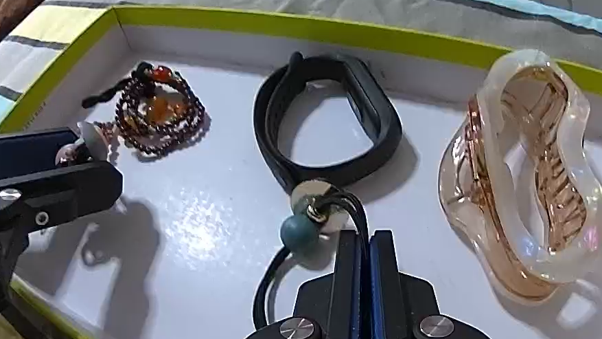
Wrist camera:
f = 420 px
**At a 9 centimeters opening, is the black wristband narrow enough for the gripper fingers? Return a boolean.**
true

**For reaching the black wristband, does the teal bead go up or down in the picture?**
up

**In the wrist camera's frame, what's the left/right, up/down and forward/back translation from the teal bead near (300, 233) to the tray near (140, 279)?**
6.3 centimeters left, then 2.2 centimeters down, then 0.2 centimeters forward

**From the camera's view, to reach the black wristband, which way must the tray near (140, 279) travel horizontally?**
right

